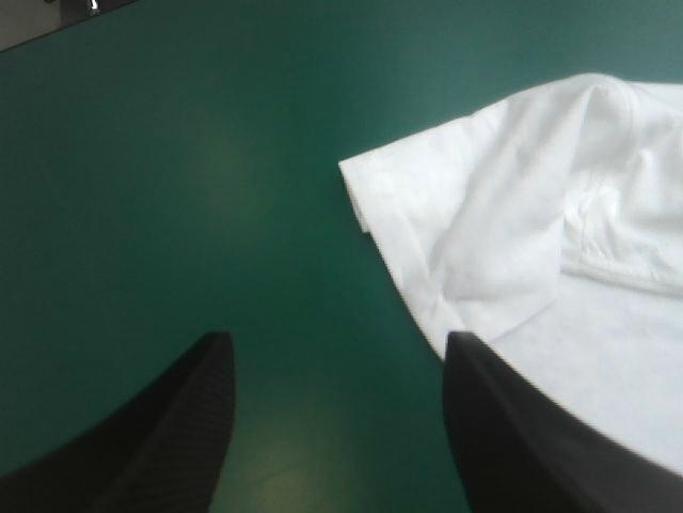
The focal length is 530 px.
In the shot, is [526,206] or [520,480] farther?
[526,206]

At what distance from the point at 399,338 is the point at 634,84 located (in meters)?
0.186

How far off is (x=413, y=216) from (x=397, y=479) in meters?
0.141

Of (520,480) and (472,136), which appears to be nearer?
(520,480)

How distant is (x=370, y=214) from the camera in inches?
12.04

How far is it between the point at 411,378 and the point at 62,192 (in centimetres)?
27.4

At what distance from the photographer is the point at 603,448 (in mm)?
73

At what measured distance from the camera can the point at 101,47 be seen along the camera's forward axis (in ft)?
1.307

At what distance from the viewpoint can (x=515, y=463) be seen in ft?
0.254

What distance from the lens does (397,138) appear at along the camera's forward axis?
12.50 inches

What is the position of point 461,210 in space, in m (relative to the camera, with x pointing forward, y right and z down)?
(0.296, 0.070, -0.011)

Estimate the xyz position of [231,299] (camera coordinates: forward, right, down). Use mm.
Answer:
(325, -65, 43)

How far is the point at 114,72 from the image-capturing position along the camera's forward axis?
389 millimetres

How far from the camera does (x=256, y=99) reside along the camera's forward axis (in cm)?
35.1

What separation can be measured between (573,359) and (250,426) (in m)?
0.179

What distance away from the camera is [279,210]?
1.079ft

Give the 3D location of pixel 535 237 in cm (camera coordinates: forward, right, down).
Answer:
(28.2, 10.5, 0.4)

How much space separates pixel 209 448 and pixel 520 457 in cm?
5.7

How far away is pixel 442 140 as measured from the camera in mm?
308

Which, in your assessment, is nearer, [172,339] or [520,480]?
[520,480]

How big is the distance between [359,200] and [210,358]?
8.34 inches
